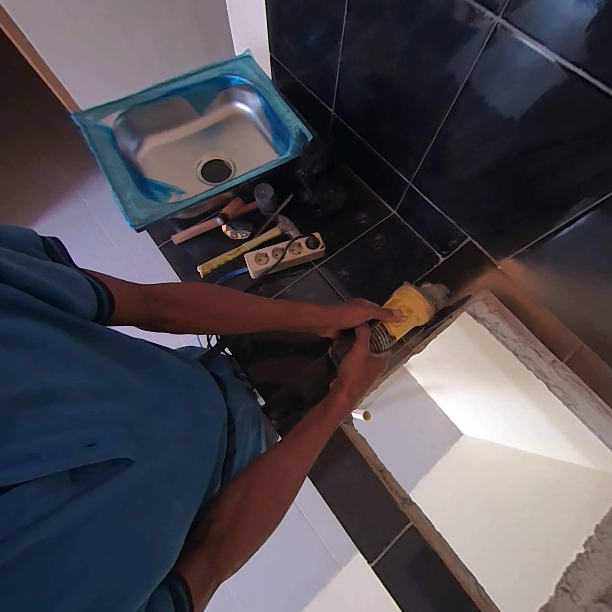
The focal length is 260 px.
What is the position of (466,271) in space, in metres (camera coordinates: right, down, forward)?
(0.348, -0.075, 0.574)

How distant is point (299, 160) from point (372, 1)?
336 mm

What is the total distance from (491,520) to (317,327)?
1.034 m

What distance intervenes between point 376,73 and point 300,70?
1.097ft

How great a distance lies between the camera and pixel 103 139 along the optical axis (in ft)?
2.239

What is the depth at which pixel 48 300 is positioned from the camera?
8.52 inches

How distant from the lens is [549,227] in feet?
1.533

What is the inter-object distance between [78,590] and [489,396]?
1314 millimetres

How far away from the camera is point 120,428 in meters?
0.216

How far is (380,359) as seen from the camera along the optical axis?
17.00 inches

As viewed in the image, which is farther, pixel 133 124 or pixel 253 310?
pixel 133 124

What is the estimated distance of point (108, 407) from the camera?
0.217 m

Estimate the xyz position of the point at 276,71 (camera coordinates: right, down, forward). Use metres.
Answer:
(-0.098, -0.785, 0.886)

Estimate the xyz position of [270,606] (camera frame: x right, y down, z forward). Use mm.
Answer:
(-113, 965, 847)

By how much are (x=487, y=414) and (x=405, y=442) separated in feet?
1.217

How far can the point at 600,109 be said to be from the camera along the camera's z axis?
34.6cm

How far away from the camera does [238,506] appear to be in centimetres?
32.1

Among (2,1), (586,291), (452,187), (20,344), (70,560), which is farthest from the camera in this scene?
(2,1)

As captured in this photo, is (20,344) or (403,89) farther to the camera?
(403,89)

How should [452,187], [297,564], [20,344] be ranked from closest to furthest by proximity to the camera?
[20,344] < [452,187] < [297,564]

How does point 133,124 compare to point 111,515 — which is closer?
point 111,515

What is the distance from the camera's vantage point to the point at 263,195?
0.671 metres

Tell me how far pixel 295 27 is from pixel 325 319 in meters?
0.877
